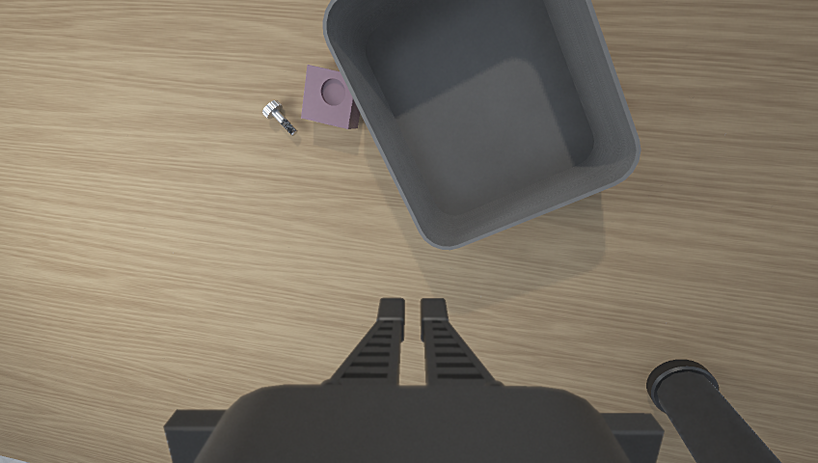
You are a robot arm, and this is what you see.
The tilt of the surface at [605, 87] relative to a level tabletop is 90 deg.
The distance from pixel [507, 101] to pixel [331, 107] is 23 centimetres.
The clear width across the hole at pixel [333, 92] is 3 centimetres.
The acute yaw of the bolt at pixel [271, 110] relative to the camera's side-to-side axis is 47 deg.
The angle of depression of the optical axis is 70 deg.
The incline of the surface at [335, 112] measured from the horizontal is 0 deg.
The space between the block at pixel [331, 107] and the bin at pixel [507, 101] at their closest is 1 centimetre.
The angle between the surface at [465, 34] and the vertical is 90 deg.
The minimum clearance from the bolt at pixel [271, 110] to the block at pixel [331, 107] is 3 centimetres.
